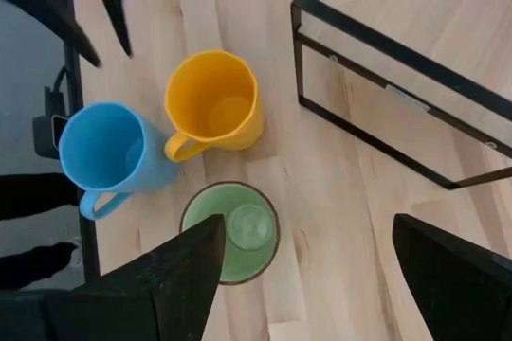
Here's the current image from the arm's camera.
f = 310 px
1. How far is the blue mug at (114, 161) displaced sideways from the gripper fingers?
Left 21.6cm.
2. The green mug at (232, 199) — how far ahead of the fingertips along the approach axis?
Roughly 15.8cm.
3. how far sideways is the green mug at (232, 199) from the tool tip
Left 5.8cm.
